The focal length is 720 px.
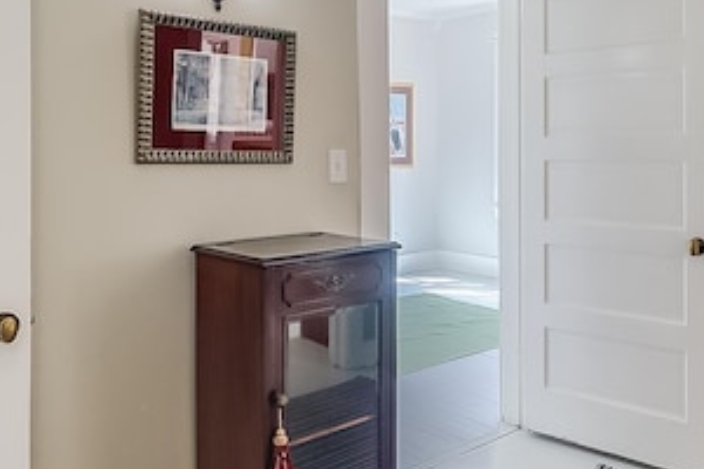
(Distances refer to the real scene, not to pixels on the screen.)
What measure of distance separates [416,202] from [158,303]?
5719 mm

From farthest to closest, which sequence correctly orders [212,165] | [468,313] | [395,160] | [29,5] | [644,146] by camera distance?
1. [395,160]
2. [468,313]
3. [644,146]
4. [212,165]
5. [29,5]

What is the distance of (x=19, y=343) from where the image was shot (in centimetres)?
186

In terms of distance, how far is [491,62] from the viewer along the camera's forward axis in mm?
7153

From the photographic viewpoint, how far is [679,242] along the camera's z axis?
267cm

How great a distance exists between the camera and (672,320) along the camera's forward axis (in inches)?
107

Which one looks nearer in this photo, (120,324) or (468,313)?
(120,324)

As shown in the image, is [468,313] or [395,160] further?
[395,160]

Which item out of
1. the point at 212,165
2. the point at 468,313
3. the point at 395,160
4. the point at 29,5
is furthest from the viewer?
the point at 395,160

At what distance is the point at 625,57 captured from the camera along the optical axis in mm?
2776

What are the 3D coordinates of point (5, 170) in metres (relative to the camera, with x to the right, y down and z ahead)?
(-0.82, -0.16, 1.83)

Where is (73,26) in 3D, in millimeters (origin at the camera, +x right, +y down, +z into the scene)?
(-736, -561, 1999)

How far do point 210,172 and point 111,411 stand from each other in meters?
0.74

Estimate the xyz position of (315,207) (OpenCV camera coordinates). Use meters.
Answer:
(-0.11, -0.10, 2.51)

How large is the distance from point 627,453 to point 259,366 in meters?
1.78

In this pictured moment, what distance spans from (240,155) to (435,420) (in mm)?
1839

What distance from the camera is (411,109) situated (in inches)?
302

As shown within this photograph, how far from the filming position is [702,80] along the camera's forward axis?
2.55 m

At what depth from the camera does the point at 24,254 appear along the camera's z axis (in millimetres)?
1861

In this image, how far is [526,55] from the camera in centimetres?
312

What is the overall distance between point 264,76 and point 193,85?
0.79 feet

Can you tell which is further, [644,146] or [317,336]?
[644,146]

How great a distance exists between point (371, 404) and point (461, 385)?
1.94m
